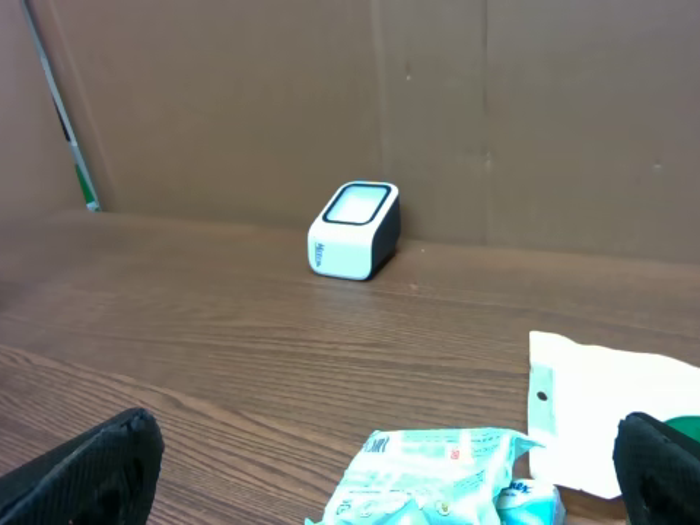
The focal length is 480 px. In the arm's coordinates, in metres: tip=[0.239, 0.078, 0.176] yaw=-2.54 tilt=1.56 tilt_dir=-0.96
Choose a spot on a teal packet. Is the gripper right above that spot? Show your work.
Teal packet: pixel (426, 476)
Going straight down, the gripper lands: below the picture
Offset right in the picture ~ 0.008 m
Offset up in the picture ~ 0.114 m
Picture right, in the arm's axes = (cos(yaw), sin(yaw)) = (cos(-2.54), sin(-2.54)) = (-0.824, -0.566)
Picture up, in the arm's axes = (-sin(yaw), cos(yaw)) = (0.566, -0.824)
Move = offset right * picture right + offset up * picture up = 0.008 * (-0.824, -0.566) + 0.114 * (0.566, -0.824) = (0.058, -0.098) m
New position = tip + move = (0.239, 0.078) + (0.058, -0.098) = (0.297, -0.020) m
Distance to move = sqrt(0.058**2 + (-0.098)**2) = 0.114 m
Lined up (within 0.02 m)? 0.114 >= 0.02, so no
